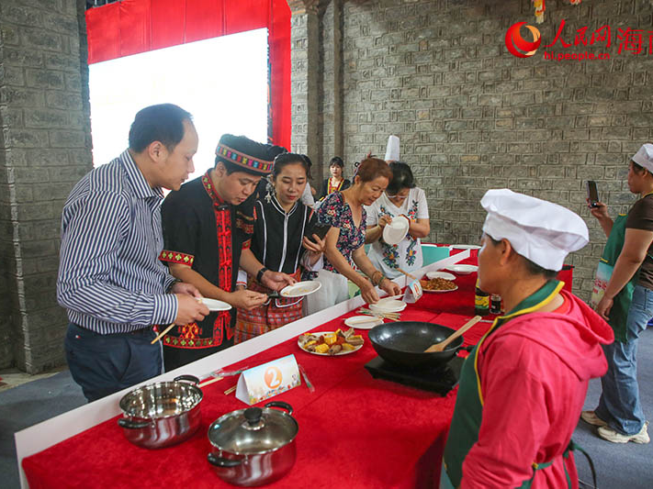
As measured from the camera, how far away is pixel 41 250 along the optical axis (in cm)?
346

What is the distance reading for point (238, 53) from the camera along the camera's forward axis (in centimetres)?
648

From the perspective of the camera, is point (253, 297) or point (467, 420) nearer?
point (467, 420)

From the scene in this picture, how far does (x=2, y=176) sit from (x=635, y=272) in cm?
425

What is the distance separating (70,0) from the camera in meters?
3.42

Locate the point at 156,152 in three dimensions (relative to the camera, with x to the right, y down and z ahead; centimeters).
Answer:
(-56, -30, 151)

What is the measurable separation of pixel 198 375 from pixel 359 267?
1.40 metres

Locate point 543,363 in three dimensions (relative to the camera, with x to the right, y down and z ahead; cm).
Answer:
(41, 23, 87)

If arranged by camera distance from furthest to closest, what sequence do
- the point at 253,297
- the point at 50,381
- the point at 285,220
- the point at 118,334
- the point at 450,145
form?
the point at 450,145 → the point at 50,381 → the point at 285,220 → the point at 253,297 → the point at 118,334

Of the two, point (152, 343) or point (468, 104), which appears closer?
point (152, 343)

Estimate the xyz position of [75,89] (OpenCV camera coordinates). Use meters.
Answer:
(-1.96, -1.21, 3.54)

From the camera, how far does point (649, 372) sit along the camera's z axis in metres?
3.56

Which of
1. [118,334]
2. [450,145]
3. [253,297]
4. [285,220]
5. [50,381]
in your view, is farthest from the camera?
[450,145]

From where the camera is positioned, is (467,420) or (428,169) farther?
(428,169)

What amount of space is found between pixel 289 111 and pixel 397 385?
5.50m

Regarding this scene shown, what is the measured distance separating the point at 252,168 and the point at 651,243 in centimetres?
217

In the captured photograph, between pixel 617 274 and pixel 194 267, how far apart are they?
222 cm

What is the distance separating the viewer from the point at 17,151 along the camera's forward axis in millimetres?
3303

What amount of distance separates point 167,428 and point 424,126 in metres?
5.36

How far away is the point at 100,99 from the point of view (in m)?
8.68

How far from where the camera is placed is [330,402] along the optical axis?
1.39 metres

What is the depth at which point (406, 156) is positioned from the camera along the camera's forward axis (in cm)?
598

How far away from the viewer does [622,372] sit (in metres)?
2.56
